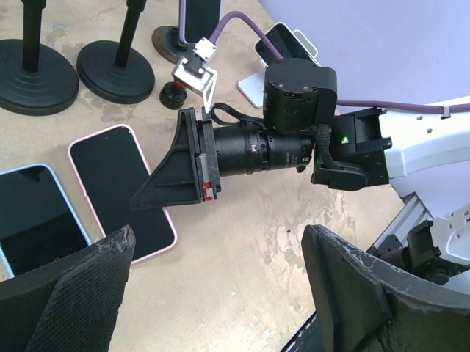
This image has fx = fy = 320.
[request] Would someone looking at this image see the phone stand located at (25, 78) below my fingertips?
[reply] no
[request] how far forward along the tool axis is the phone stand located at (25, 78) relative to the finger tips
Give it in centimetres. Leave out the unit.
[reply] 26.6
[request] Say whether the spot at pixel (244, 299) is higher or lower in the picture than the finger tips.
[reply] lower
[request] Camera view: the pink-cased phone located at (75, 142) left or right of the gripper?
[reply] left
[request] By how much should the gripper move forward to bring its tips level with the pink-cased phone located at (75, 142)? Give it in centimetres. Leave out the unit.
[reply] 20.0
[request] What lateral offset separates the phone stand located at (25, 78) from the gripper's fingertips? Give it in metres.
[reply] 0.255 to the left
